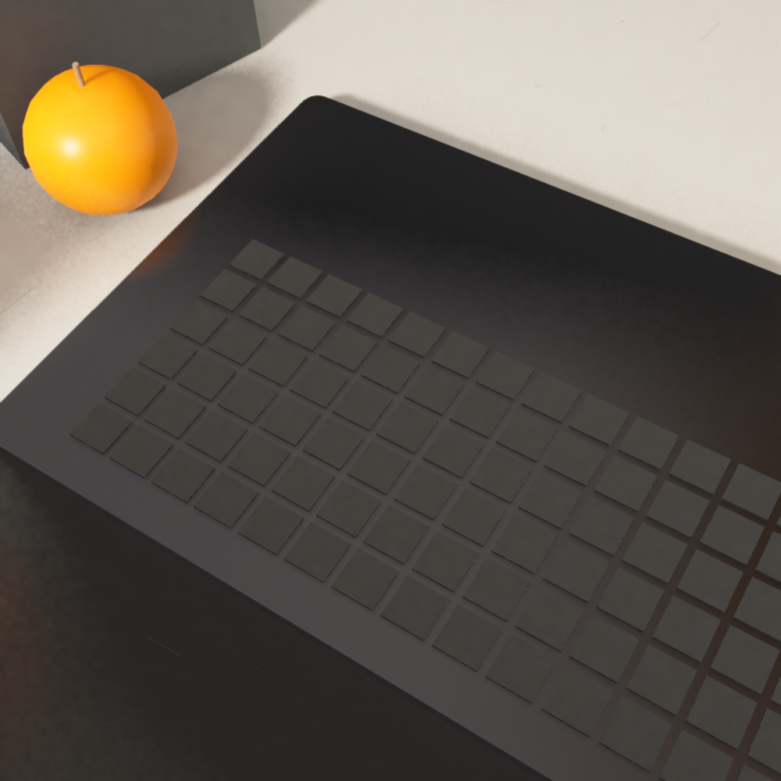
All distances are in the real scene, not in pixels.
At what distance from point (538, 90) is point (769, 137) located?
10.8cm

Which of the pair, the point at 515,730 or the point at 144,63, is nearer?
the point at 515,730

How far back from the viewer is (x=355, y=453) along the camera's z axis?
0.362 metres

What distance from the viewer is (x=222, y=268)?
414mm

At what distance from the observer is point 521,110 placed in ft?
1.580

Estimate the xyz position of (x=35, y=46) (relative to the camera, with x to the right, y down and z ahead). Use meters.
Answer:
(-0.150, -0.145, 0.433)

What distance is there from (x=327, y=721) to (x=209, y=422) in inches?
5.98

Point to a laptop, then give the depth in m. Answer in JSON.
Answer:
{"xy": [398, 489], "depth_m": 0.353}

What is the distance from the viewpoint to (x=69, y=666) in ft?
0.645

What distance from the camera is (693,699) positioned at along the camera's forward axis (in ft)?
1.010

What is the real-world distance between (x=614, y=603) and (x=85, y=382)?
20.7cm

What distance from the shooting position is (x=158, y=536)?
34.5cm

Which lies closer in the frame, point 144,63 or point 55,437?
point 55,437

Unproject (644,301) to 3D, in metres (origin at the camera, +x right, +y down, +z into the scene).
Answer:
(0.098, -0.034, 0.397)

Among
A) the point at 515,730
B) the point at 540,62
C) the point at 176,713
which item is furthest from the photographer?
the point at 540,62

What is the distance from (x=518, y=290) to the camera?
40.2 centimetres

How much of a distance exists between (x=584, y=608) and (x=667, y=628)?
26 millimetres

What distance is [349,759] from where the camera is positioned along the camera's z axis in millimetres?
225
